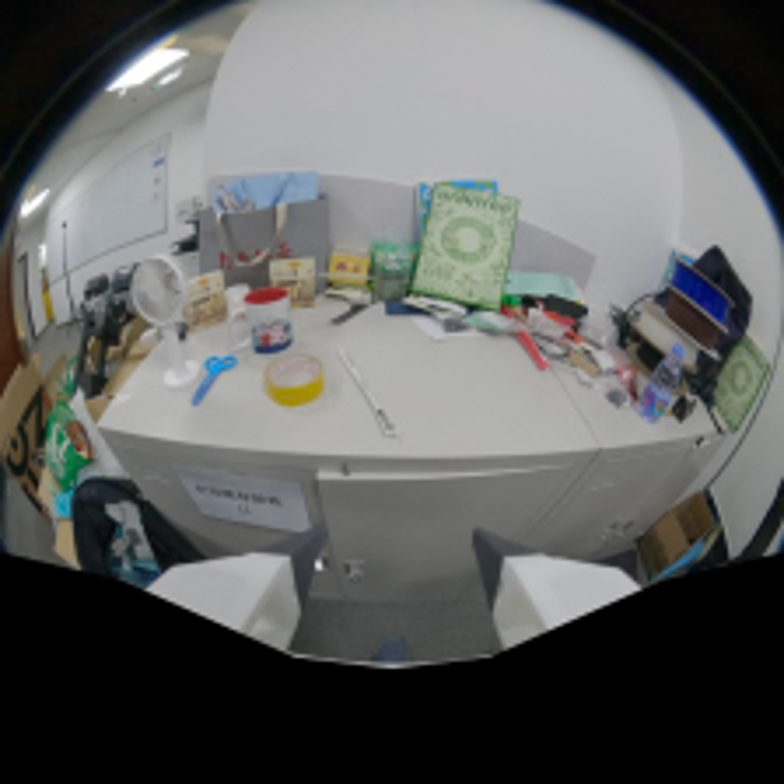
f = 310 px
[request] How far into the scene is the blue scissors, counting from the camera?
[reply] 17.6 inches.
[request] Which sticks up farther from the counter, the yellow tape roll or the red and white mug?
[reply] The red and white mug.
